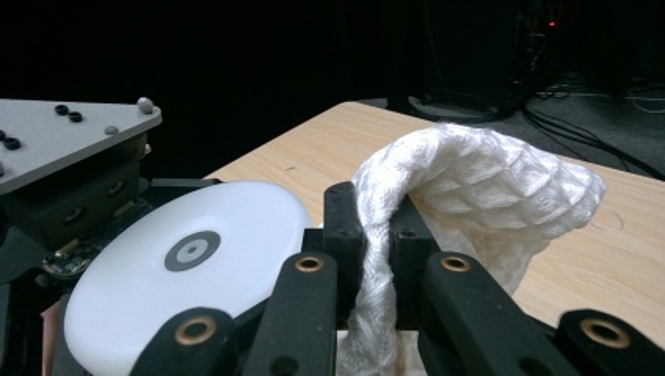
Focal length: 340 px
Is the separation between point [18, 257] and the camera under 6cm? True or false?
False.
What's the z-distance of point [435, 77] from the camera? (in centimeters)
161.9
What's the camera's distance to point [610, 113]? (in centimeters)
149.6
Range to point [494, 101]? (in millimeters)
1580
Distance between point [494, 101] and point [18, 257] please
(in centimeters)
175.1
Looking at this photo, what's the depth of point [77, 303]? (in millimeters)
101
